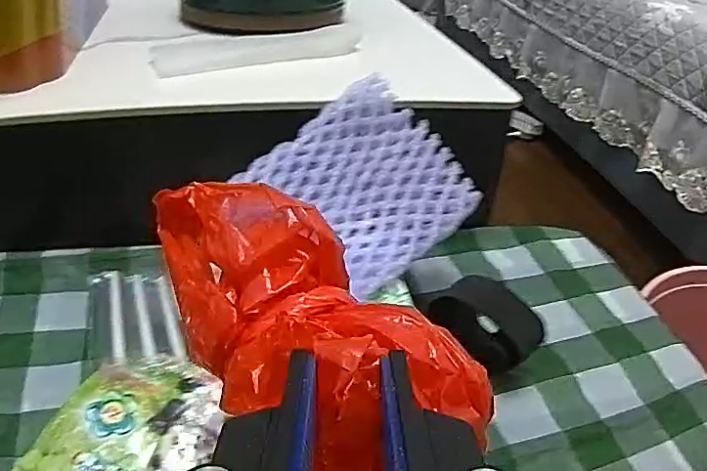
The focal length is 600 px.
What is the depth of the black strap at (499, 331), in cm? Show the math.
Real span ≈ 5.2 cm
Edge pixels: (450, 286), (526, 356)
Apparent span = √((526 − 450)² + (356 − 286)²) = 103 px
Distance from the camera = focal length × real span ÷ apparent span = 600 × 5.2 ÷ 103 = 30.3 cm
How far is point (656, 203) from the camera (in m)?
0.921
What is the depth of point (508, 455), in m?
0.262
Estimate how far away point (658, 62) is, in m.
0.879
